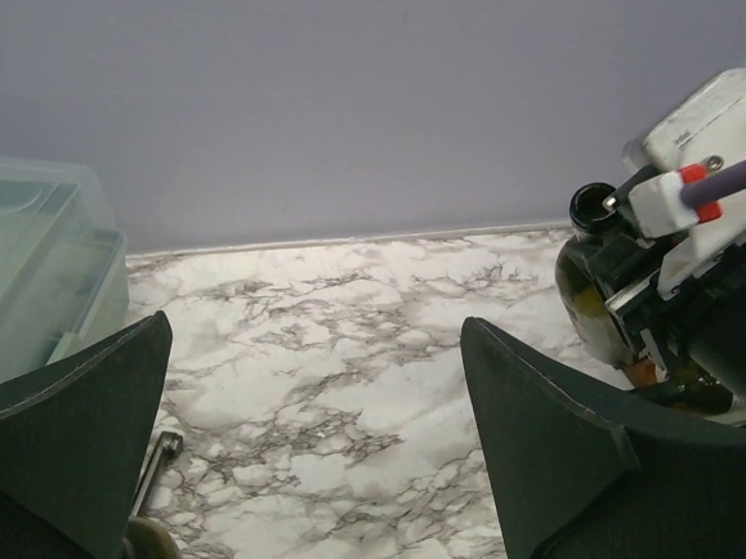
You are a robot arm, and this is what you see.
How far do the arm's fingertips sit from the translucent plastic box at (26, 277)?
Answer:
0.368 meters
